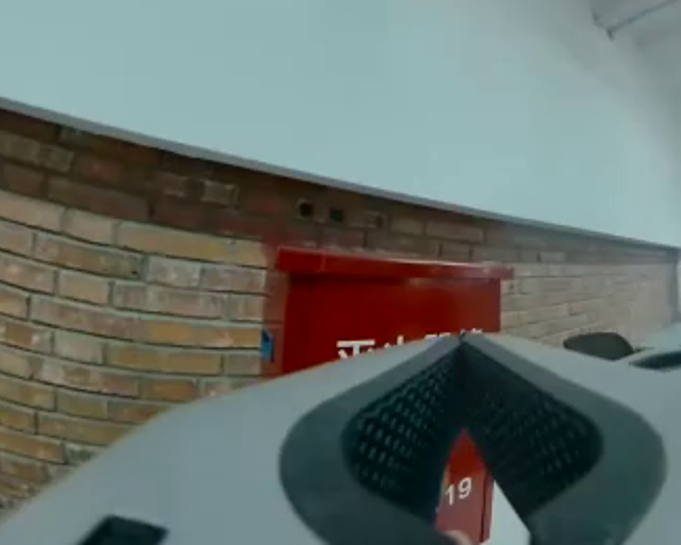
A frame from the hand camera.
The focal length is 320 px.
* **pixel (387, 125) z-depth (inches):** 27
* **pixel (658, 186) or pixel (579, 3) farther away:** pixel (658, 186)
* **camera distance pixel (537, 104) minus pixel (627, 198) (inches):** -11
